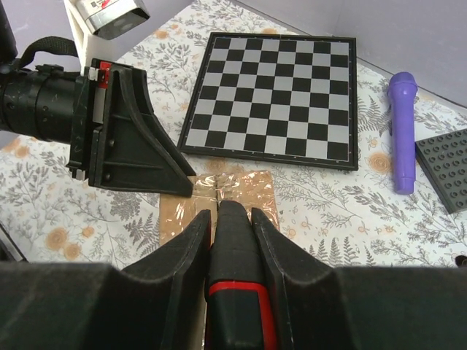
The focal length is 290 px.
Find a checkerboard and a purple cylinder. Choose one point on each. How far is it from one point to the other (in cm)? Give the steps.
Checkerboard: at (274, 96), depth ≈ 55.0 cm
Purple cylinder: at (403, 89), depth ≈ 50.5 cm
Difference across the image ≈ 22.3 cm
Depth difference = 55.0 − 50.5 = 4.5 cm
Total distance = √(difference across the image² + depth difference²) = √(22.3² + 4.5²) = 22.7 cm
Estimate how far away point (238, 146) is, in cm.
51.0
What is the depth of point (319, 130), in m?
0.509
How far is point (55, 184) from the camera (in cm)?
53.7
